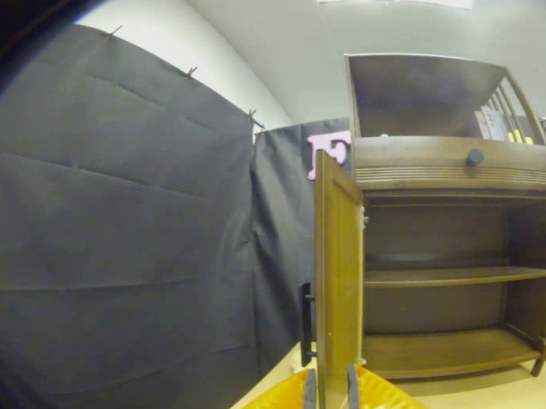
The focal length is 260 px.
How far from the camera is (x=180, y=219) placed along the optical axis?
46.36 inches

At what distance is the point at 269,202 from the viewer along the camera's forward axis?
1496 mm

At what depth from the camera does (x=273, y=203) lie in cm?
148.8

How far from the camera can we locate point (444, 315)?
27.62 inches

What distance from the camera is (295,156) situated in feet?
5.166

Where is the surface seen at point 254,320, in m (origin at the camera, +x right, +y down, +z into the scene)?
(-0.131, 0.753, 1.320)

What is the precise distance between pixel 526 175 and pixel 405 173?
350 millimetres

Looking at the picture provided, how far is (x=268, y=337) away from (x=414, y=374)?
0.981 m

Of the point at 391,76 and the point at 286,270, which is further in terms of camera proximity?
the point at 286,270

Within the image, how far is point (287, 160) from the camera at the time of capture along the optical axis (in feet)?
5.193

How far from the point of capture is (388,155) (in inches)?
22.34

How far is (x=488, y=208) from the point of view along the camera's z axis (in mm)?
705

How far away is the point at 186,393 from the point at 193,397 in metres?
0.053

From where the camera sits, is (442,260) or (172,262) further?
(172,262)

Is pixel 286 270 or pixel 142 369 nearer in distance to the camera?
pixel 142 369

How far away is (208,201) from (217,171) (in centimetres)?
23.8

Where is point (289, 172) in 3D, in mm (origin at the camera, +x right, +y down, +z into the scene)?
(97, -223, 1536)

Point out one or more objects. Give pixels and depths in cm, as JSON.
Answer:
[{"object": "brown shoe cabinet", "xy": [458, 175], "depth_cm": 48.1}]
